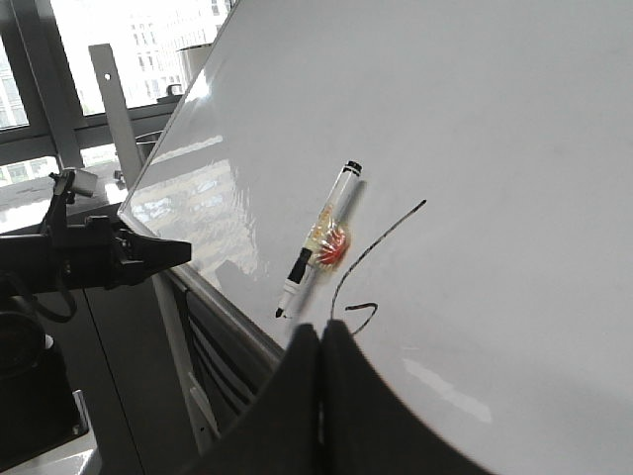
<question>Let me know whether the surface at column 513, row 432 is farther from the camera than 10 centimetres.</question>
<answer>yes</answer>
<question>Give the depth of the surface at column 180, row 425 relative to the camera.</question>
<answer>approximately 119.8 centimetres</answer>
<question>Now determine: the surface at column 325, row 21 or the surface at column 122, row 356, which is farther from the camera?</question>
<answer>the surface at column 122, row 356</answer>
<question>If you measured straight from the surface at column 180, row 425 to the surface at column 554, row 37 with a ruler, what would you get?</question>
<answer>approximately 117.8 centimetres</answer>
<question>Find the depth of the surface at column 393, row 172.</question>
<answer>approximately 38.9 centimetres</answer>
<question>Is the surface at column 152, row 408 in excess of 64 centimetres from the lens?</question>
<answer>yes</answer>
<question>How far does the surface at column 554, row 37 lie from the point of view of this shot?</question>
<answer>approximately 32.2 centimetres</answer>
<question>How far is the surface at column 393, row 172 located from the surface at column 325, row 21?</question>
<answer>approximately 29.6 centimetres</answer>
